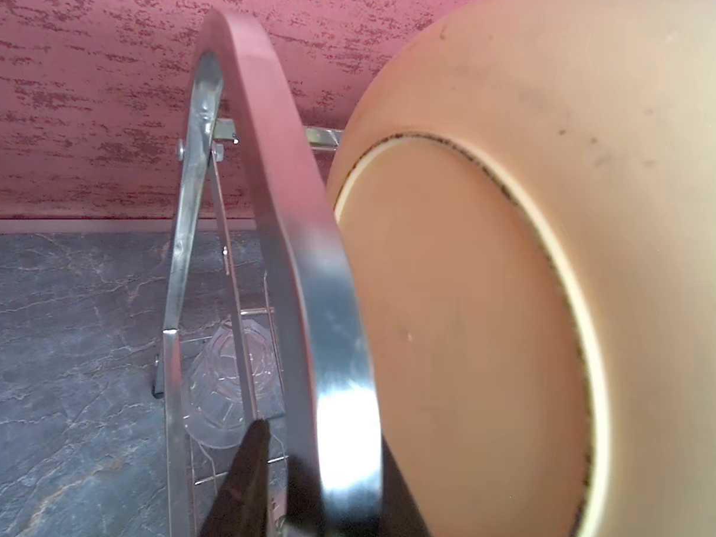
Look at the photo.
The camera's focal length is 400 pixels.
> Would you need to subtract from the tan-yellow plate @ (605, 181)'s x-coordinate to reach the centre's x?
yes
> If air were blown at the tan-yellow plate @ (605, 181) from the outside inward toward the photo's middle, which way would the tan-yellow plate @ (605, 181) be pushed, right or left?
left
